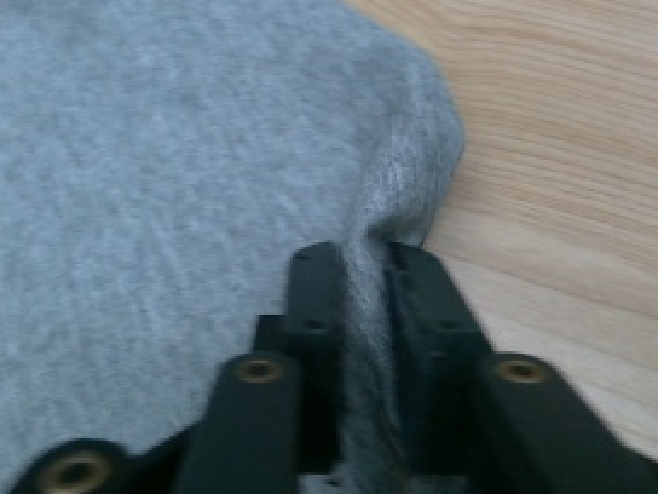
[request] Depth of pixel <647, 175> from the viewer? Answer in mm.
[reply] 125
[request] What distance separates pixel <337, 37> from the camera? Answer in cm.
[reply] 11.7
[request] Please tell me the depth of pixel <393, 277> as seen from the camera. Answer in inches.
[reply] 3.5
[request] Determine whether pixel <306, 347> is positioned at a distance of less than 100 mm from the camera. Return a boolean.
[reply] True
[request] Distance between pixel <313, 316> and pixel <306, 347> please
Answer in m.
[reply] 0.006
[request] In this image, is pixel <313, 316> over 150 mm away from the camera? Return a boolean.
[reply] False
